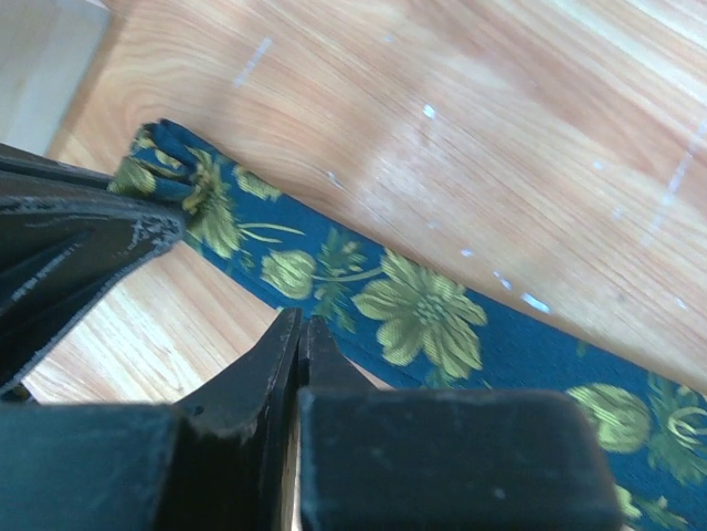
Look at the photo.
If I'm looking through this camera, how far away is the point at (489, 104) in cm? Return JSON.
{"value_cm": 15.1}
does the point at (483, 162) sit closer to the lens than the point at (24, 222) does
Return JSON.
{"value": false}
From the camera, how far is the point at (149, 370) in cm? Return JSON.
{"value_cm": 21.4}
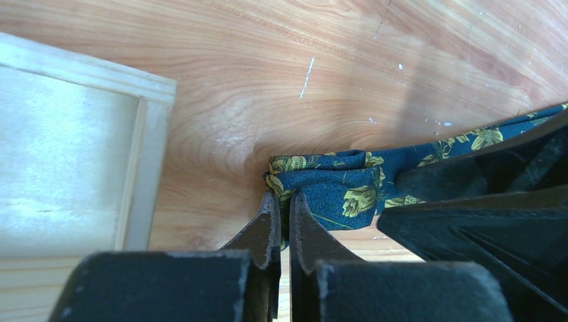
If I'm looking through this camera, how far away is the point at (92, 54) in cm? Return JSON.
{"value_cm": 10.9}
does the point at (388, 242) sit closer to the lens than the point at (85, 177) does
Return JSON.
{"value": false}
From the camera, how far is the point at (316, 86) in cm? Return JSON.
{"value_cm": 16.0}
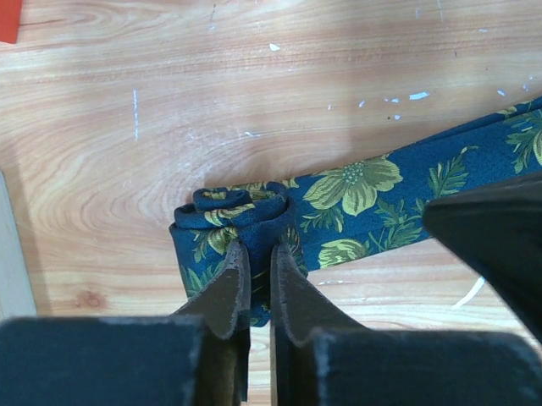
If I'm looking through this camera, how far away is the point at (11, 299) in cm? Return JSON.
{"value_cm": 18.0}
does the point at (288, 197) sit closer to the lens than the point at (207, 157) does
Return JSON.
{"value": true}
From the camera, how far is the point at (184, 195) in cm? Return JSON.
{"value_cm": 18.3}
